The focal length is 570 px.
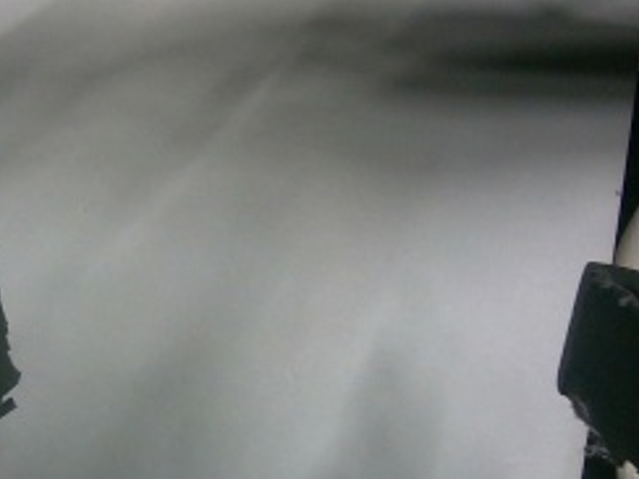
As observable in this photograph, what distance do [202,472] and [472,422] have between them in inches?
2.75

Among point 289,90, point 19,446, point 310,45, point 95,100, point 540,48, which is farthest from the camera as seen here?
point 540,48

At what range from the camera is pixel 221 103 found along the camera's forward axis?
0.688ft

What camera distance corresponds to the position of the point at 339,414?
14.4 cm

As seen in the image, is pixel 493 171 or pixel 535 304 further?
pixel 493 171

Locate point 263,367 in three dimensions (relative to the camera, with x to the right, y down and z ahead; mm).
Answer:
(-15, 34, 147)

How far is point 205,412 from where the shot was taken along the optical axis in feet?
0.448

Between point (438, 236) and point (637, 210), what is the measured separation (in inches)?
3.37

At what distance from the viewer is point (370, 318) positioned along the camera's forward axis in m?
0.164

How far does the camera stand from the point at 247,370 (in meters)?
0.146

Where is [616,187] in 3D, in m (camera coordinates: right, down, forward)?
(0.104, -0.018, 0.222)

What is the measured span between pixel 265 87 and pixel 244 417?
13.2cm

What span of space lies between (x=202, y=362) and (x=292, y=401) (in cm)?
2.5

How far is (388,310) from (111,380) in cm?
8.0

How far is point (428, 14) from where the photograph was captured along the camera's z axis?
276mm

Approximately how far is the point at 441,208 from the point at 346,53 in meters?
0.087

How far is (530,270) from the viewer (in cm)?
18.8

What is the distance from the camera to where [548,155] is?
226 mm

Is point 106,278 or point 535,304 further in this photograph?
point 535,304

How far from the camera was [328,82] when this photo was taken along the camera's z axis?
0.754 feet

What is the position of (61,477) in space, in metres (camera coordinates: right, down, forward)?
(-0.058, 0.054, 0.119)

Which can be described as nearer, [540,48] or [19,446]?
[19,446]

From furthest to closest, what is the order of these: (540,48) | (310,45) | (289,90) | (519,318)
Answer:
(540,48), (310,45), (289,90), (519,318)
